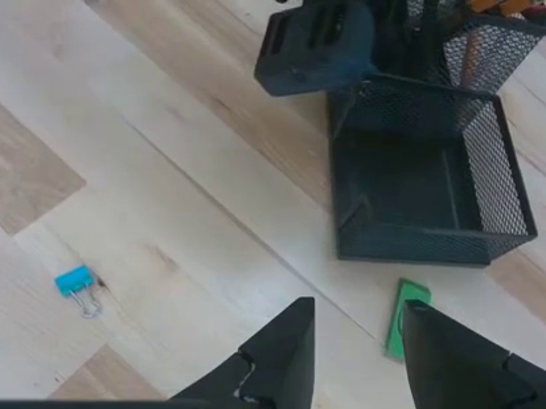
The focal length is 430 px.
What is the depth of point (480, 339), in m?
0.080
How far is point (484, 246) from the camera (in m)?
0.258
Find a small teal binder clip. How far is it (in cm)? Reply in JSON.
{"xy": [73, 282], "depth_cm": 21.4}
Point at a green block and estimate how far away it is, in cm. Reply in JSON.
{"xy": [411, 290], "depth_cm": 26.4}
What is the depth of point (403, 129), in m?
0.300
